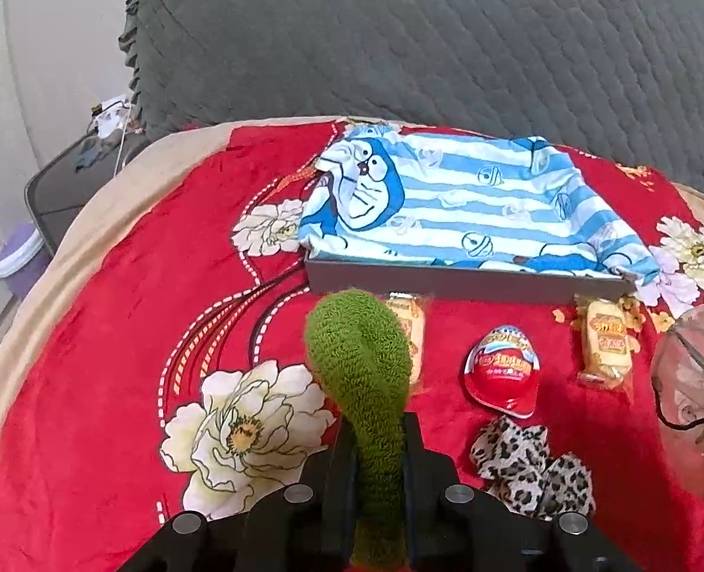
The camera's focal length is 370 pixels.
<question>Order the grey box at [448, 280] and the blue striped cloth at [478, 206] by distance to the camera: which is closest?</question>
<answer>grey box</answer>
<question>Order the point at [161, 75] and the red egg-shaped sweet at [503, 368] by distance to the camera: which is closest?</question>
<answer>red egg-shaped sweet at [503, 368]</answer>
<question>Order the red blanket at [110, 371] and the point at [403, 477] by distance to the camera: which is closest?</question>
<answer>point at [403, 477]</answer>
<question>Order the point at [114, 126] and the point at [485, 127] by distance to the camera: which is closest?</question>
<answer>point at [485, 127]</answer>
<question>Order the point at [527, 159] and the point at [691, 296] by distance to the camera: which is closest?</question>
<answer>point at [691, 296]</answer>
